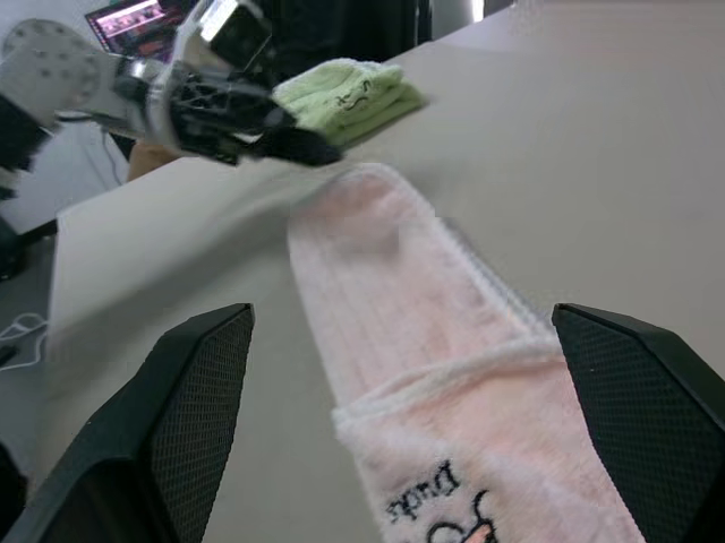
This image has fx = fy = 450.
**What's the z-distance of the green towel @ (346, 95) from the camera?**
About 50.1 centimetres

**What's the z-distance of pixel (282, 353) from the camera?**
About 27.5 centimetres

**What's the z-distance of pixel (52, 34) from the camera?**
About 31.3 centimetres

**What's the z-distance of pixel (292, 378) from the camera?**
About 25.8 centimetres

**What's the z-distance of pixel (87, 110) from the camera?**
About 33.3 centimetres

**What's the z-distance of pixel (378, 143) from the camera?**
About 48.0 centimetres

